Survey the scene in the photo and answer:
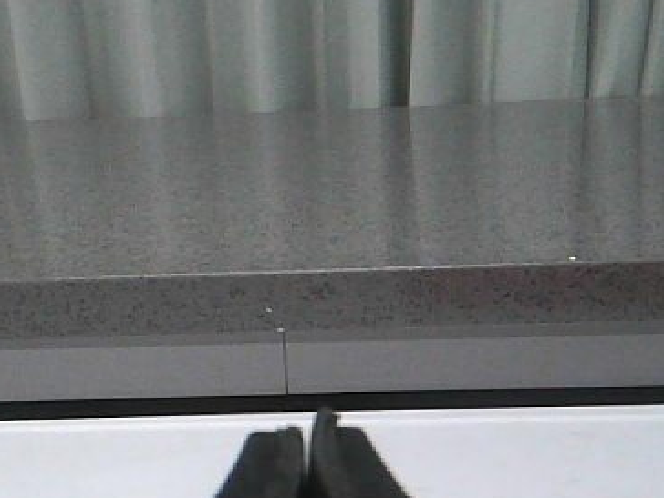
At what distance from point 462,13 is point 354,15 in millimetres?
129

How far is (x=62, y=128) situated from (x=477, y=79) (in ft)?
1.67

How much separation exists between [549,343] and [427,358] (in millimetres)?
77

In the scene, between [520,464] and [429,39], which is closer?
[520,464]

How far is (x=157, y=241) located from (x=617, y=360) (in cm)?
31.6

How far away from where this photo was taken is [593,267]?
54.1 cm

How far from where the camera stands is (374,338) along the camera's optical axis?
0.57 meters

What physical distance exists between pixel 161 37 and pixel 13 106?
228 mm

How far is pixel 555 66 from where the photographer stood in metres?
1.08

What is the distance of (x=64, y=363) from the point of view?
57.7 centimetres

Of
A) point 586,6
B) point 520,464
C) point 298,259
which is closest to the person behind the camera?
point 520,464

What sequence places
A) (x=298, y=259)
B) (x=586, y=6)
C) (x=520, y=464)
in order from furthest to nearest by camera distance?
(x=586, y=6) → (x=298, y=259) → (x=520, y=464)

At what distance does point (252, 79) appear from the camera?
110.2 cm

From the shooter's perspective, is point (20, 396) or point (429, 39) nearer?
point (20, 396)

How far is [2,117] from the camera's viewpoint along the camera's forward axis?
3.844ft

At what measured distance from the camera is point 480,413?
1.865 ft

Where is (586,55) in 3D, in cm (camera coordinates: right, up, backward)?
(30.4, 23.1, -109.5)

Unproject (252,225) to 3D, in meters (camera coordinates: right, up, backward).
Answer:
(-0.058, 0.017, -0.651)

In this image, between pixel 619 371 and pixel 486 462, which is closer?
pixel 486 462

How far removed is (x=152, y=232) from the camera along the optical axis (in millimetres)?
648

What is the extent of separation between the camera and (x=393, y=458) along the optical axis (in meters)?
0.52

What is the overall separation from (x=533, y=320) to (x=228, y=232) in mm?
222

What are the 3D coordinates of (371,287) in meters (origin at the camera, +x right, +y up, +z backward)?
(0.024, -0.024, -0.551)
